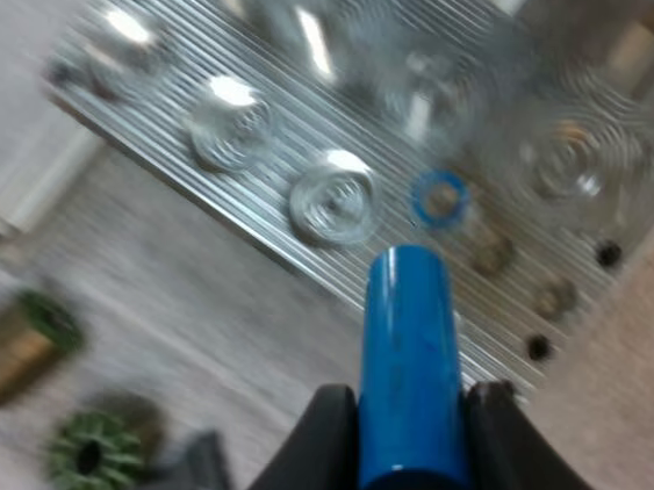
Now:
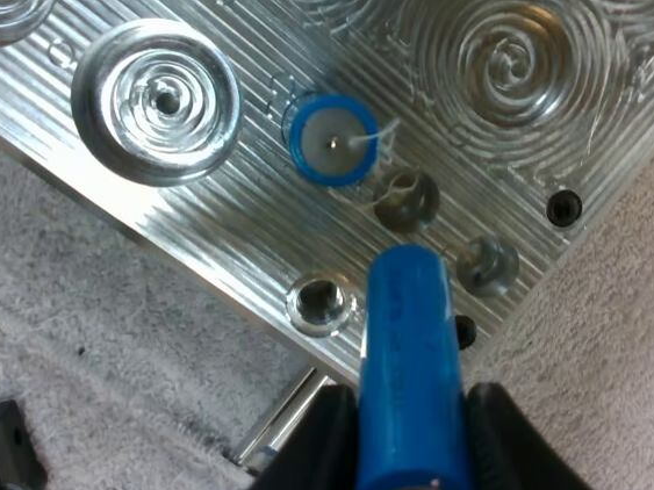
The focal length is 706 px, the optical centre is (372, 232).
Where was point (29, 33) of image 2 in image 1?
[257, 162]
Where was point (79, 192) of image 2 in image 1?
[284, 259]
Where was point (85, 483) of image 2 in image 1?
out of view
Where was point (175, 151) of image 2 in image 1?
[342, 232]
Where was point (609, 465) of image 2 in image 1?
out of view
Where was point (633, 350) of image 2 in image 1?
out of view
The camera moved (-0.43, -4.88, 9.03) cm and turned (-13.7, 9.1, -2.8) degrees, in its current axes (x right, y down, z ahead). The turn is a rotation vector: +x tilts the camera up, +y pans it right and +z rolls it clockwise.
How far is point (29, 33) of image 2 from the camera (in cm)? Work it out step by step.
Same point in image 1: (257, 162)
Lens distortion: small
Corrected for the turn = (257, 162) rotated by (13.7, -9.1, 2.8) degrees = (135, -32)
Parallax in x = 135 - 29 = 106 px
Pixels from centre = 135 - 372 = -237 px
Depth = (focal length * move right - pixels from centre * move ahead) / parallax = (706 * (-0.43) - (-237) * 9.03) / 106 = (-303.58 - (-2140.11)) / 106 = 1836.53 / 106 = 17.3 cm
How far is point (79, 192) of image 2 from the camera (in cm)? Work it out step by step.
Same point in image 1: (284, 259)
Lens distortion: small
Corrected for the turn = (284, 259) rotated by (13.7, -9.1, 2.8) degrees = (166, 78)
Parallax in y = 78 - 192 = -114 px
Pixels from centre = 78 - 232 = -154 px
Depth = (focal length * move down - pixels from centre * move ahead) / parallax = (706 * (-4.88) - (-154) * 9.03) / (-114) = (-3445.28 - (-1390.62)) / (-114) = -2054.66 / (-114) = 18.0 cm
